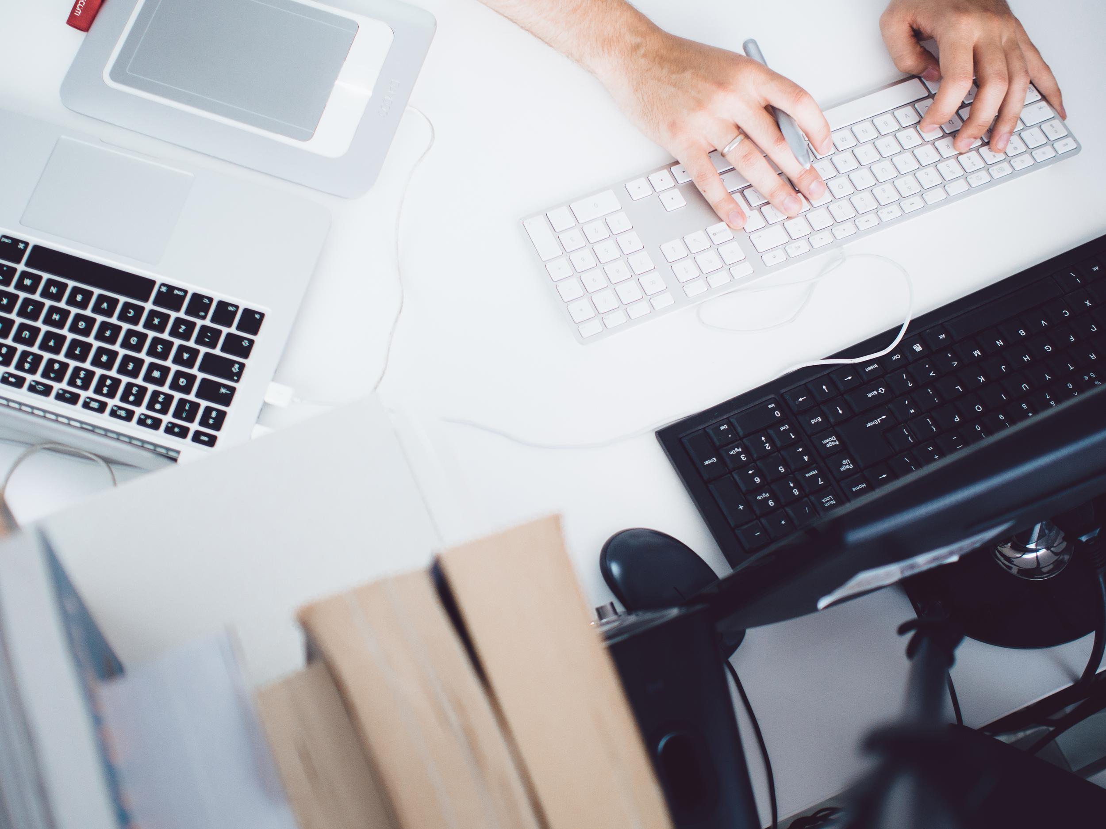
Give an estimate of the distance between the white keyboard at (x=708, y=259) and the gray stylus pen at (x=782, y=115).
(A) 14 cm
(B) 21 cm
(A)
How much distance lies between the laptop trackpad at (x=107, y=200) and the spot at pixel (x=101, y=352), point to point?
(A) 5 cm
(B) 12 cm
(C) 1 cm
(D) 3 cm
(B)
From the camera, how far is the white keyboard at (x=708, y=259)?
(A) 74 cm
(B) 156 cm
(A)
